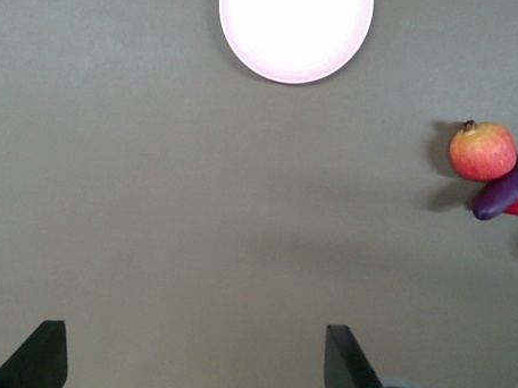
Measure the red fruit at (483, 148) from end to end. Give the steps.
Real size ≈ 7.6 cm
Edges: (480, 181), (486, 123)
Size in pixels = √((486 − 480)² + (181 − 123)²) = 58 px
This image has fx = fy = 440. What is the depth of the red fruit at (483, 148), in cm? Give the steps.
Distance from the camera = focal length × real size ÷ size in pixels = 440 × 7.6 ÷ 58 = 57.7 cm
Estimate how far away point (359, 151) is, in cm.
62.3
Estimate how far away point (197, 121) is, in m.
0.616
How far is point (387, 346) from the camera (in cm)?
67.5
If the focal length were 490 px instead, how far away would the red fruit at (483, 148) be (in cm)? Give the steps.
Distance from the camera = focal length × real size ÷ size in pixels = 490 × 7.6 ÷ 58 = 64.2 cm
